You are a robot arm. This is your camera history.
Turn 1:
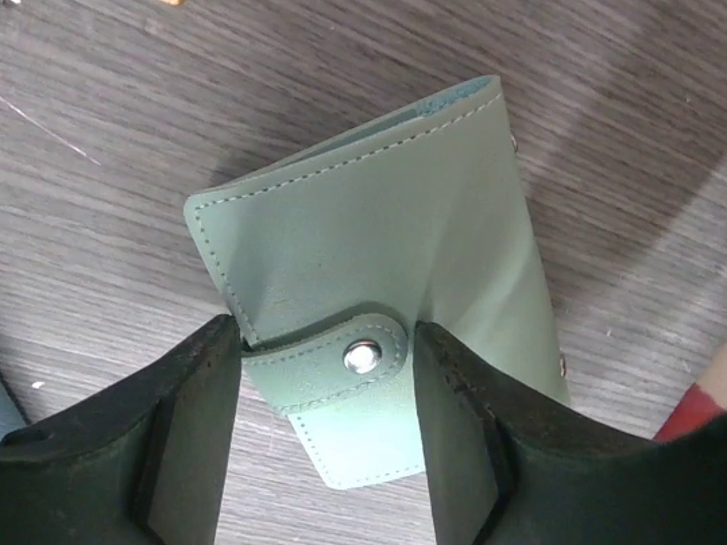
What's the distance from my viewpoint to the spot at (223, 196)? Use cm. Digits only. 13
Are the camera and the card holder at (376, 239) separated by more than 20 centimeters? no
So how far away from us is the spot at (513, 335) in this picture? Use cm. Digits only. 16
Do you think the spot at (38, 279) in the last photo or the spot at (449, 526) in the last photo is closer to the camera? spot at (449, 526) in the last photo
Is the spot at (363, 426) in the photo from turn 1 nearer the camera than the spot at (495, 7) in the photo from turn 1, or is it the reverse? spot at (495, 7) in the photo from turn 1
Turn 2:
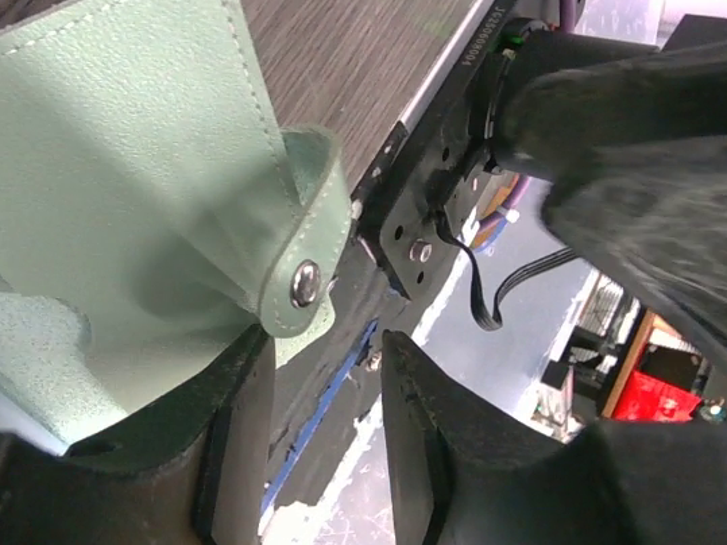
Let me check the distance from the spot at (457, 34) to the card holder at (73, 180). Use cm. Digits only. 18
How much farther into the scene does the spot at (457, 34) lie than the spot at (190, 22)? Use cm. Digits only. 14
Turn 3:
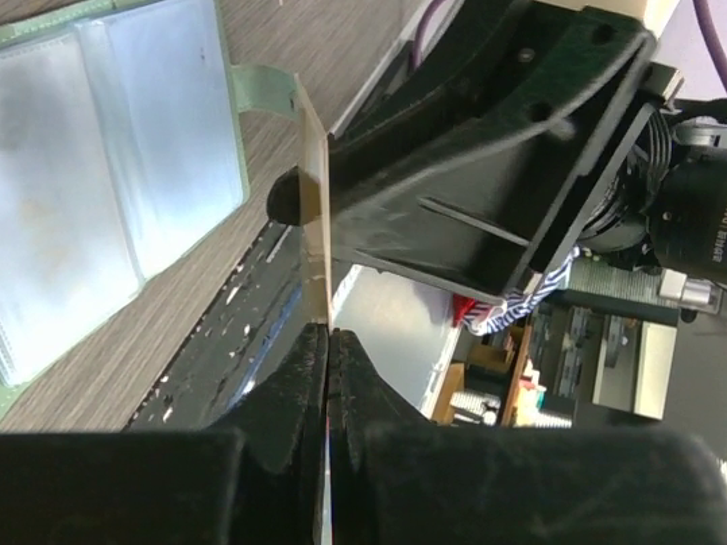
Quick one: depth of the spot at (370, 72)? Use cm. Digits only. 41
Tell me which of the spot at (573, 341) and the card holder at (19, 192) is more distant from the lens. spot at (573, 341)
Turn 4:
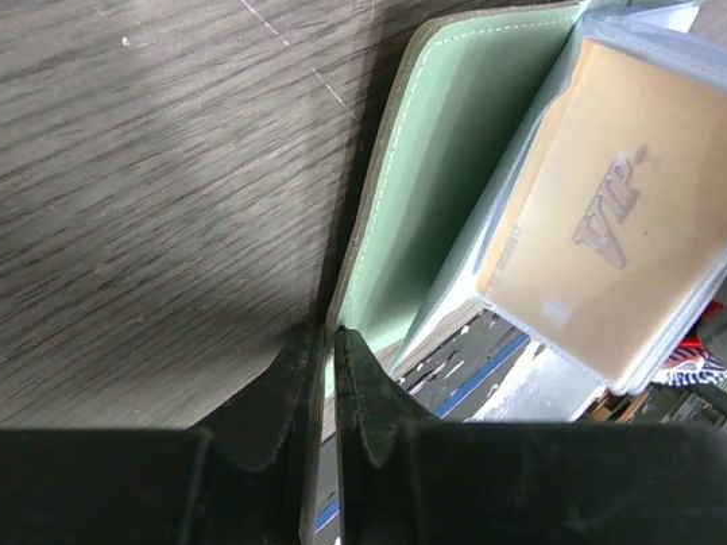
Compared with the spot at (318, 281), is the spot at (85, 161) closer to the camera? yes
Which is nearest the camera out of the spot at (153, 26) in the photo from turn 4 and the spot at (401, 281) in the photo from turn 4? spot at (153, 26) in the photo from turn 4
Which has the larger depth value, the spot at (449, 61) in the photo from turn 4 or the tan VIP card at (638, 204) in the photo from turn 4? tan VIP card at (638, 204) in the photo from turn 4
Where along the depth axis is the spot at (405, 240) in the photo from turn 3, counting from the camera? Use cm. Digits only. 18
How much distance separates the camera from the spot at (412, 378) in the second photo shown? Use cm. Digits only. 10
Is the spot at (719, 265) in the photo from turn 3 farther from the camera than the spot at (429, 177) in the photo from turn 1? yes
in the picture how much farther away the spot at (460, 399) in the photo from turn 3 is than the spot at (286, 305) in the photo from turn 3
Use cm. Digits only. 297
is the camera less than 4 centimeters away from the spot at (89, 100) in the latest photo no
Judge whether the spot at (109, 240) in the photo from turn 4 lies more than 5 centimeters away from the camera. yes
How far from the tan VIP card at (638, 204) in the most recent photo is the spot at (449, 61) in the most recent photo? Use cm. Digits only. 7
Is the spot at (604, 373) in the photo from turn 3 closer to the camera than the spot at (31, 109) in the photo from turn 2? no
